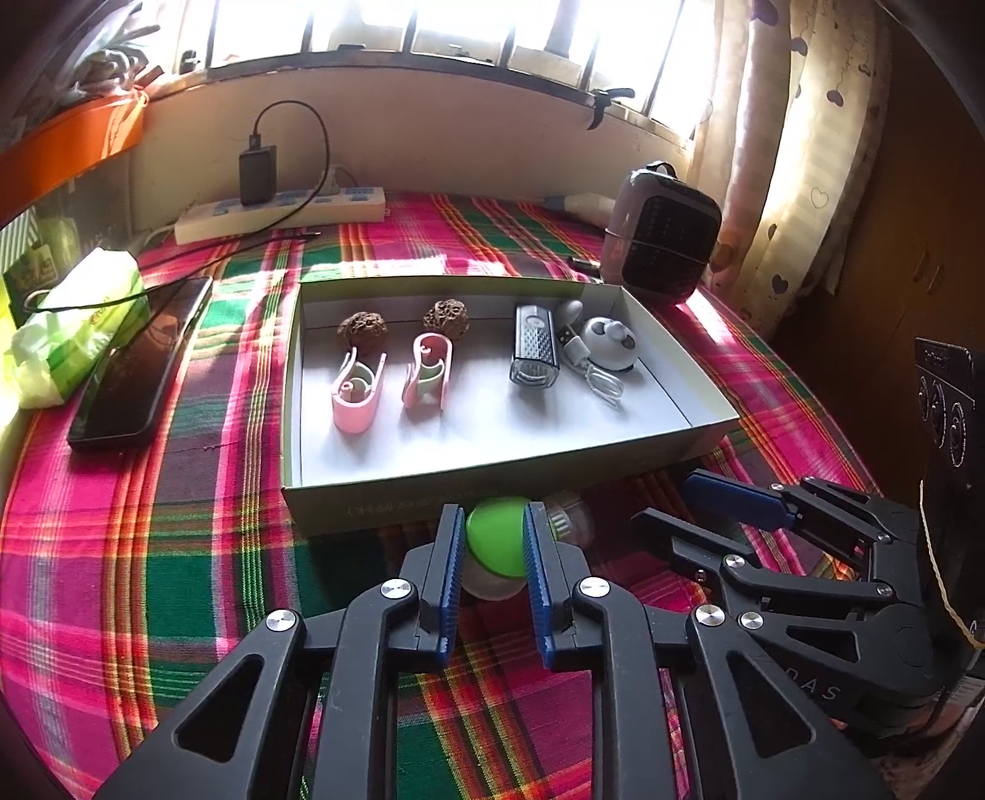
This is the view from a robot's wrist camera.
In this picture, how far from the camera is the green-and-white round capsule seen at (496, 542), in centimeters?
12.4 cm

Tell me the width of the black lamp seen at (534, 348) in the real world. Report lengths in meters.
0.025 m

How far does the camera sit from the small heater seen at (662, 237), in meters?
0.304 m

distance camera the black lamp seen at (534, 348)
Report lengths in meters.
0.212 m

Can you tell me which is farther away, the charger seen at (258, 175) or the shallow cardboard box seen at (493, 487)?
The charger

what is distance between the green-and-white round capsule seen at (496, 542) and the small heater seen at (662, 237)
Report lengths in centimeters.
32.1 cm

